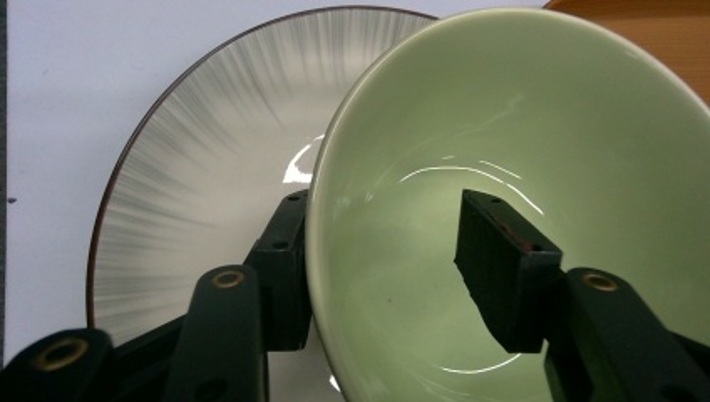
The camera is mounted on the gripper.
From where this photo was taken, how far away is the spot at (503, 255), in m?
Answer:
0.07 metres
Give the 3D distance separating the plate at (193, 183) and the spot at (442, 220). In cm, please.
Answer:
9 centimetres
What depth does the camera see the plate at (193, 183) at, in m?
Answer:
0.12 metres
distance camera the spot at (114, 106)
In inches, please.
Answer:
5 inches
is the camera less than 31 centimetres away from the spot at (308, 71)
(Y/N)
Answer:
Y
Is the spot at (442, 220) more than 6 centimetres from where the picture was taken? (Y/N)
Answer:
Y
